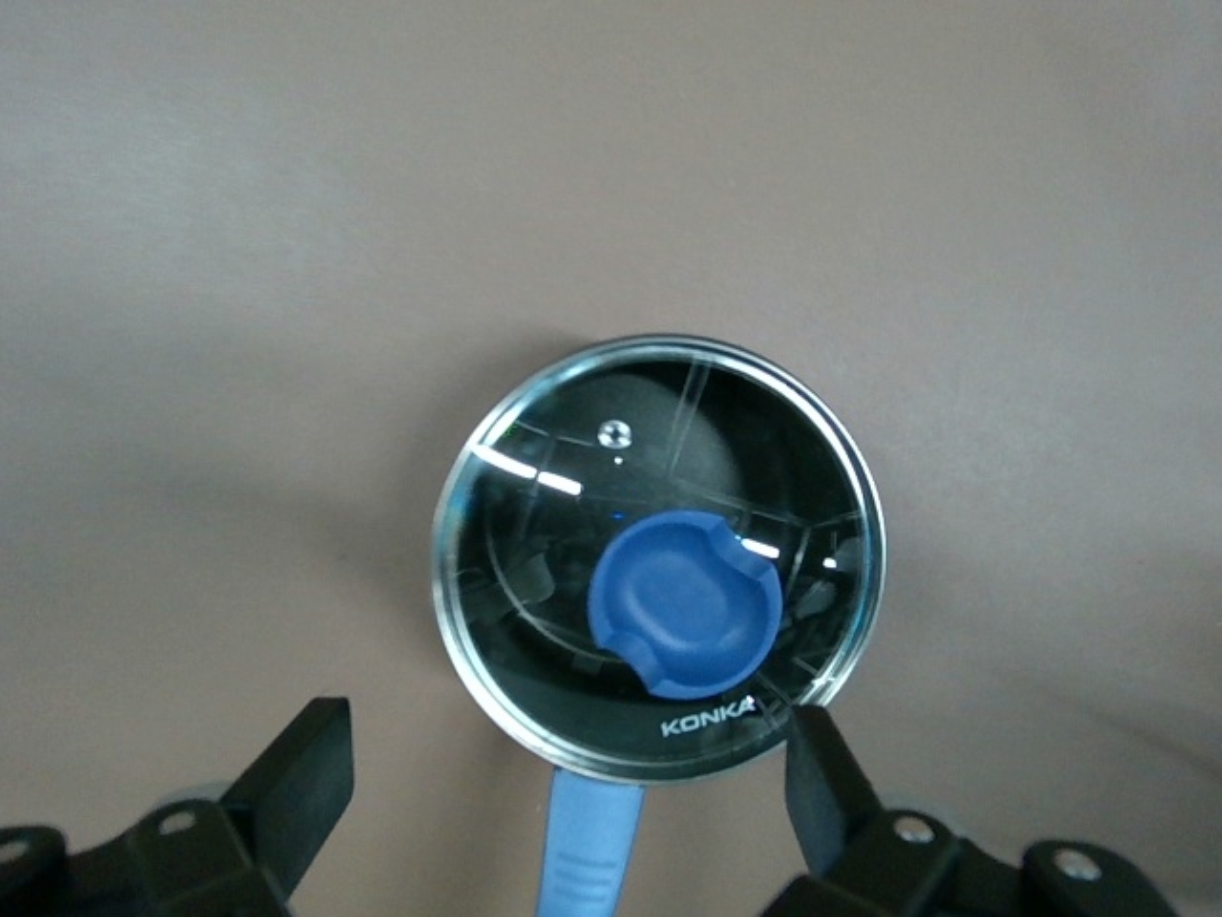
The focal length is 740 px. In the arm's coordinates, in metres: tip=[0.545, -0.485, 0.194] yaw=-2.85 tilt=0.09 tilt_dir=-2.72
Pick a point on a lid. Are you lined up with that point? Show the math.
Lid: at (655, 476)
Where the gripper would land: (562, 580)
Gap right in the image ≈ 0.043 m
Gap up in the image ≈ 0.043 m
Image right, in the arm's axes = (cos(yaw), sin(yaw)) = (cos(-2.85), sin(-2.85)) = (-0.958, -0.287)
Image up, in the arm's axes = (-sin(yaw), cos(yaw)) = (0.287, -0.958)
Move = gap right × image right + gap up × image up = 0.043 × (-0.958, -0.287) + 0.043 × (0.287, -0.958) = (-0.029, -0.054) m
Target = tip + move = (0.545, -0.485) + (-0.029, -0.054) = (0.516, -0.539) m
Distance to move = √((-0.029)² + (-0.054)²) = 0.061 m
Lined up (within 0.02 m)? 0.061 ≥ 0.02, so no
